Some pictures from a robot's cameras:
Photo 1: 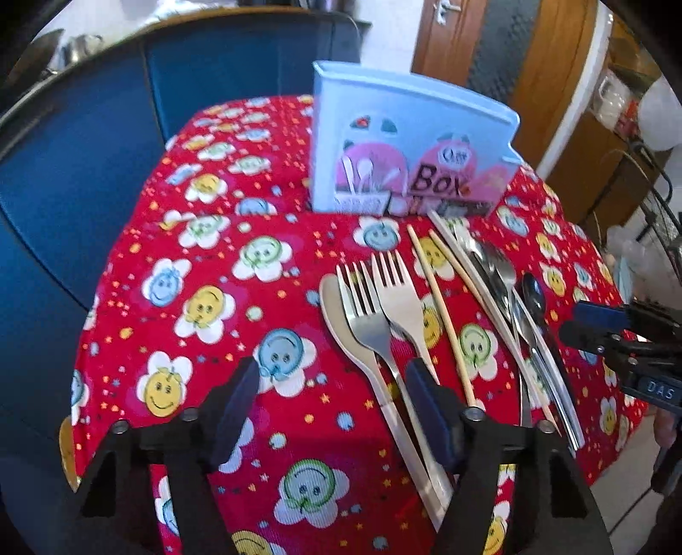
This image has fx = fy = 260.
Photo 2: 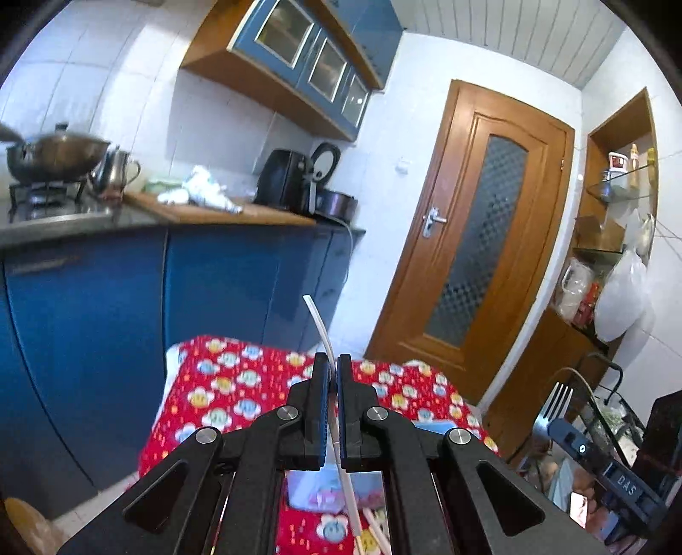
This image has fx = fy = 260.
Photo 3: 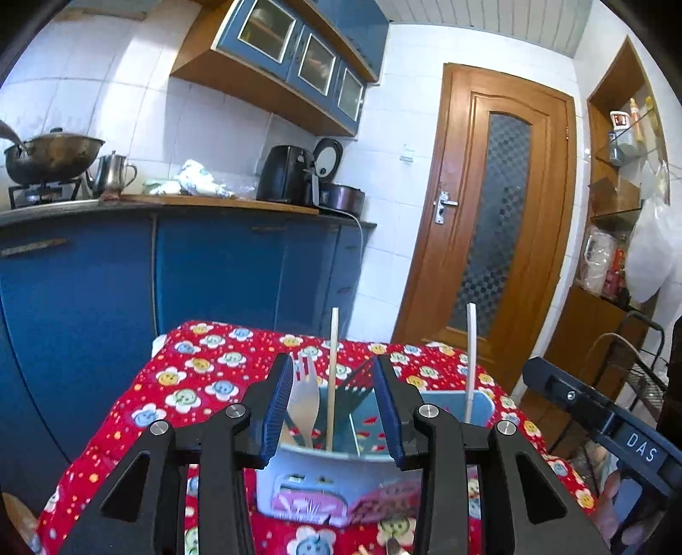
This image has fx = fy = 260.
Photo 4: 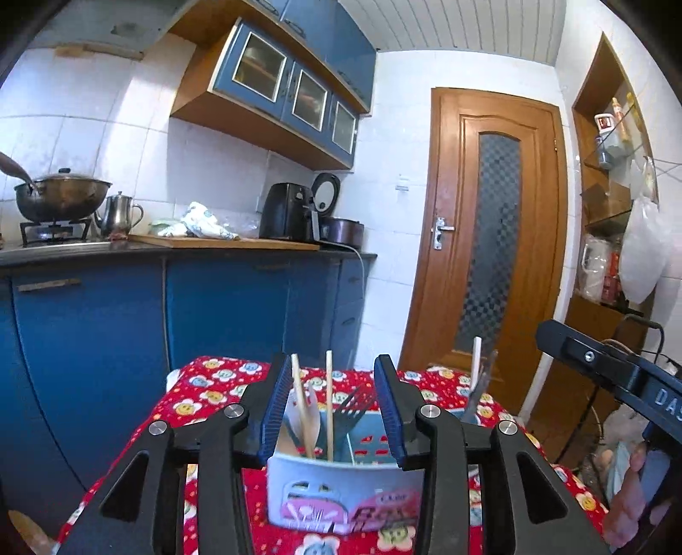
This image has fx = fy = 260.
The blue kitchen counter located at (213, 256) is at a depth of 62.0cm.
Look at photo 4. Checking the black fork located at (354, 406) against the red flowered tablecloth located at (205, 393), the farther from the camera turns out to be the red flowered tablecloth.
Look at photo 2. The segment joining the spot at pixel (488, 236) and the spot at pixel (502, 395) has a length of 94.4cm.
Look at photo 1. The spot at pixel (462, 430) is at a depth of 6.7cm.
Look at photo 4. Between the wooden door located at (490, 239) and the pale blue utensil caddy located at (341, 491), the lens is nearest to the pale blue utensil caddy.
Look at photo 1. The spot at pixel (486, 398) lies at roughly 13.1cm from the camera.
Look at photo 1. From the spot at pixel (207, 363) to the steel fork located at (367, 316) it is 9.8cm.
